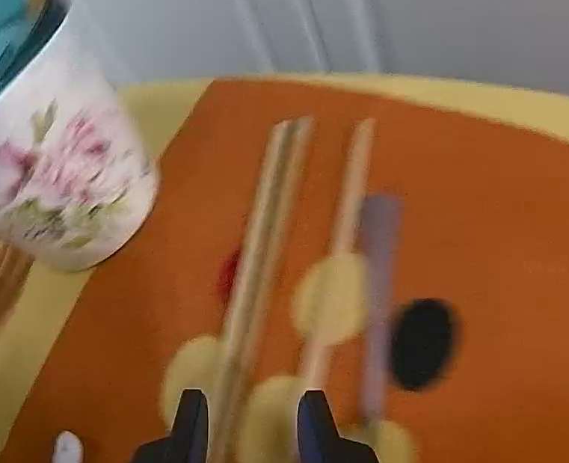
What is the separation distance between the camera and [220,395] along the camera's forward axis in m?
0.175

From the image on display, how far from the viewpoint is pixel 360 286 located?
0.186 m

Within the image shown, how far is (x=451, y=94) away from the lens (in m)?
0.231

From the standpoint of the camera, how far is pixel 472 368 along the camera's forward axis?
154mm

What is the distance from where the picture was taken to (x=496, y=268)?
0.172m

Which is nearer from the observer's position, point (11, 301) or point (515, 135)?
point (515, 135)

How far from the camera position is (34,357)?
0.704 ft

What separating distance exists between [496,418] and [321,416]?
3.06 inches

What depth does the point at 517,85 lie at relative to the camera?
0.503 meters

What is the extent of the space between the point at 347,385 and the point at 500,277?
75 mm

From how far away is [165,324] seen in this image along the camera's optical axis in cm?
20.3

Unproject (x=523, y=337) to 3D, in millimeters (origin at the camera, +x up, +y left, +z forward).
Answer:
(-37, -91, 154)

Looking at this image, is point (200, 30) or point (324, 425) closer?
point (324, 425)

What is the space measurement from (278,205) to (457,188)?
0.084m

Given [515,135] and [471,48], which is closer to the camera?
[515,135]

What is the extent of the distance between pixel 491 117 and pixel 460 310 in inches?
4.22

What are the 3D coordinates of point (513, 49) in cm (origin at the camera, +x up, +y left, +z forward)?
(21.8, -26.9, 46.4)

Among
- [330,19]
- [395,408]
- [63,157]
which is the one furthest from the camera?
[330,19]

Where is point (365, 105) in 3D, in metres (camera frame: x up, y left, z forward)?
(0.069, -0.044, 0.243)

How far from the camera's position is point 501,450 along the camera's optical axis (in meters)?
0.134

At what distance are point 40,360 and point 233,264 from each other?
4.61 inches

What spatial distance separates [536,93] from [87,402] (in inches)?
10.92

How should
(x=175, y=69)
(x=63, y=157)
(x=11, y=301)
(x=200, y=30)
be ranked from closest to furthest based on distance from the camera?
(x=63, y=157) < (x=11, y=301) < (x=200, y=30) < (x=175, y=69)
